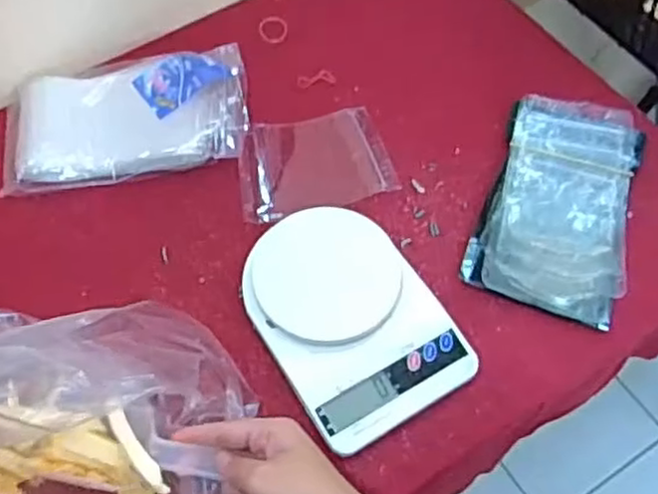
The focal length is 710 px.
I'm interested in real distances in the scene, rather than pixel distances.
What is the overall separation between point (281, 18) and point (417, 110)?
0.589ft

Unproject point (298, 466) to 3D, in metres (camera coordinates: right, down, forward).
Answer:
(-0.018, 0.130, 0.418)

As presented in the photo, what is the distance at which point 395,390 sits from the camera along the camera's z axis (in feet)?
1.707

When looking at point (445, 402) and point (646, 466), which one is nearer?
point (445, 402)

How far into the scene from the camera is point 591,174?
61.8cm

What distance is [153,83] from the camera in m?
0.640

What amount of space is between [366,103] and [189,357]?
1.018ft

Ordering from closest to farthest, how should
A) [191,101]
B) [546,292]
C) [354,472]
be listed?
[354,472], [546,292], [191,101]

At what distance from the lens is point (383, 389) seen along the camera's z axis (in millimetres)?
520

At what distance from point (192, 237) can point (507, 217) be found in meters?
0.266

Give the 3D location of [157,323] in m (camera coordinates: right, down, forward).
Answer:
(-0.118, 0.053, 0.483)

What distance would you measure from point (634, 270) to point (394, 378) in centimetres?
21.2

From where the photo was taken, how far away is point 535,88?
0.681m

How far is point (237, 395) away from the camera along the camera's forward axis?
1.669ft

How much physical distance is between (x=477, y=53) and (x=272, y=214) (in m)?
0.287

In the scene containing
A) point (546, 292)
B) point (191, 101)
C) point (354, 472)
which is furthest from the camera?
point (191, 101)

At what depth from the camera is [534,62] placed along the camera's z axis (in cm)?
70.2

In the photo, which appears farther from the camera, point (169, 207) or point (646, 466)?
point (646, 466)

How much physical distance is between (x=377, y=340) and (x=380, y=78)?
0.281m

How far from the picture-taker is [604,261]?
1.879 ft

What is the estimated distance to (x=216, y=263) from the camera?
581mm

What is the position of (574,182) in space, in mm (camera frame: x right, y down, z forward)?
(211, -55, 617)
